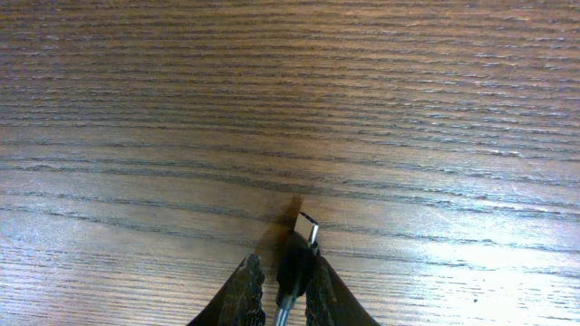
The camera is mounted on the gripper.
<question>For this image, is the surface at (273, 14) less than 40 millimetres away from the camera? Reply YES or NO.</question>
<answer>NO.</answer>
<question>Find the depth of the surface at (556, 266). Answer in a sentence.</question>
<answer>That's 90 millimetres.</answer>
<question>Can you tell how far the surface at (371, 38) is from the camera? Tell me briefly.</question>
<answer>Around 77 millimetres.</answer>
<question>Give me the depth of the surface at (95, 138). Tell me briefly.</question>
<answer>Maybe 92 millimetres.</answer>
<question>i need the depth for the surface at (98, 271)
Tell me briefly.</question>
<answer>Looks like 106 millimetres.</answer>
